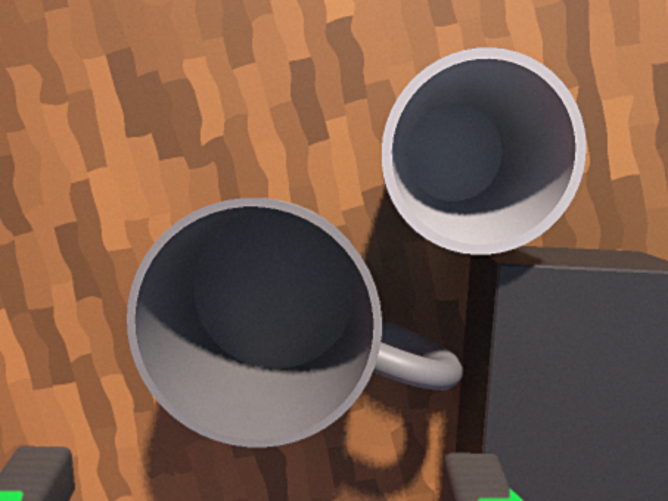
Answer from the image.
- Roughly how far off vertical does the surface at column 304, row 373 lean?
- 6°
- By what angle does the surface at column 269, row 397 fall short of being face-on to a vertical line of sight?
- 85°
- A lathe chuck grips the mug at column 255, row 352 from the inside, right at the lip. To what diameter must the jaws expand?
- 7.3 cm
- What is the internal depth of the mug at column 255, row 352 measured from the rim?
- 6.1 cm
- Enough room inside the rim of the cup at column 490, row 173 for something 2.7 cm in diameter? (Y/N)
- Y
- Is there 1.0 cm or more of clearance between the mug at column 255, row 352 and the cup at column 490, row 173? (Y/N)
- Y
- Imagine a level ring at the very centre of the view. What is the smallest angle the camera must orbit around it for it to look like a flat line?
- 83°
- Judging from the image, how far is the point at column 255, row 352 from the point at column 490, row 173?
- 11.3 cm
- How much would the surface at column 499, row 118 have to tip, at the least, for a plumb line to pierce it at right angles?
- 79°
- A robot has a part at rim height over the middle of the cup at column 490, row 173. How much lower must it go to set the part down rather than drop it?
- 6.3 cm
